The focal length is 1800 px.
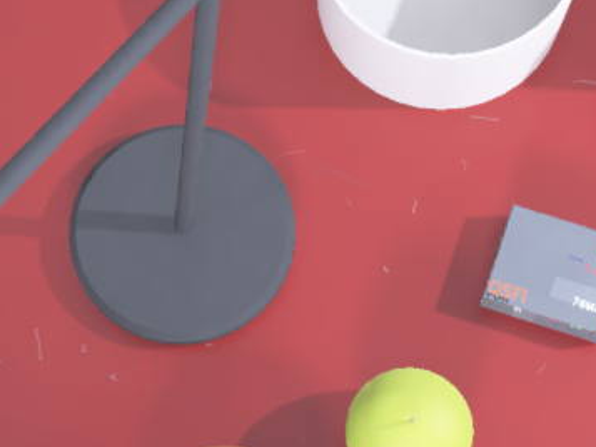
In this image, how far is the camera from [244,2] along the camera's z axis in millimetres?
1218

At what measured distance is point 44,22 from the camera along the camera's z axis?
121.5cm

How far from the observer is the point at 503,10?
121.0 cm

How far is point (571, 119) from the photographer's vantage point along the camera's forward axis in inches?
46.92

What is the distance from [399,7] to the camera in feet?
3.973

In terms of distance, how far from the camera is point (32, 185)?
1.183 metres

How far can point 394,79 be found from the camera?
1158 mm

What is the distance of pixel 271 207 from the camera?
1158 mm

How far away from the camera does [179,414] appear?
1139 millimetres
